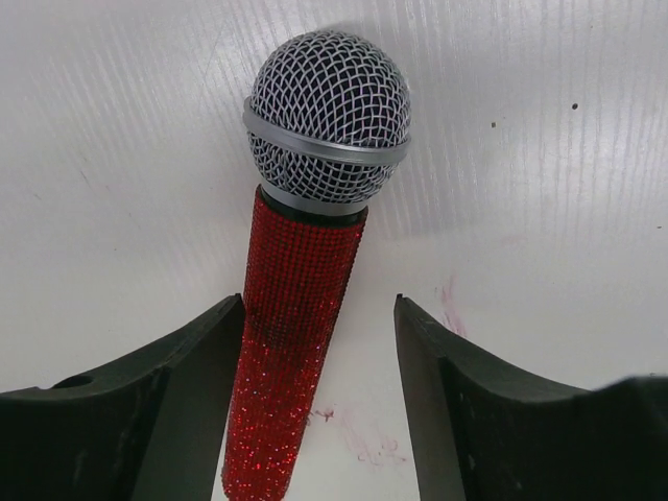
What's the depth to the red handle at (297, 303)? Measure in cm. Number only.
14

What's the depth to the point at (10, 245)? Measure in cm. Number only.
19

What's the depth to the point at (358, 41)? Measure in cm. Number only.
11

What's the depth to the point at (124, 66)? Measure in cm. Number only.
15

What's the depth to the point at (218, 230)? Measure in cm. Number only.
18

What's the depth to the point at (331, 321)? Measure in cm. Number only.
16

